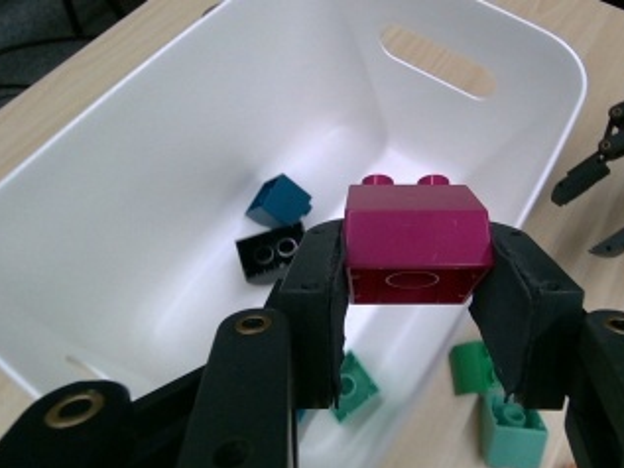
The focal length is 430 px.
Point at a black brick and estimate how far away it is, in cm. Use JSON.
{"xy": [268, 254], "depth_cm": 29.0}
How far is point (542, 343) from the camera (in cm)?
7.6
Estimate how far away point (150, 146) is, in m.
0.226
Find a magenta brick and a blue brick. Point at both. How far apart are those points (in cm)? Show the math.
Magenta brick: pixel (414, 244), depth ≈ 9.4 cm
Blue brick: pixel (280, 203), depth ≈ 30.3 cm
Gap across the image ≈ 8.0 cm
Depth gap = 30.3 - 9.4 = 20.9 cm
Total distance = √(gap across the image² + depth gap²) = √(8.0² + 20.9²) = 22.4 cm
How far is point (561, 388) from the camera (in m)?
0.078
